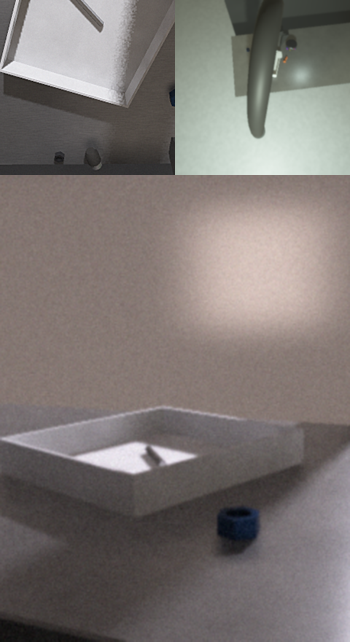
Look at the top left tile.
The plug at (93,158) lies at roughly 520 mm from the camera.
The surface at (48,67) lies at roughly 442 mm from the camera.
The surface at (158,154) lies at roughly 546 mm from the camera.
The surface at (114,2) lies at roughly 386 mm from the camera.
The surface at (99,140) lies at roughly 527 mm from the camera.
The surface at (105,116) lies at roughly 496 mm from the camera.
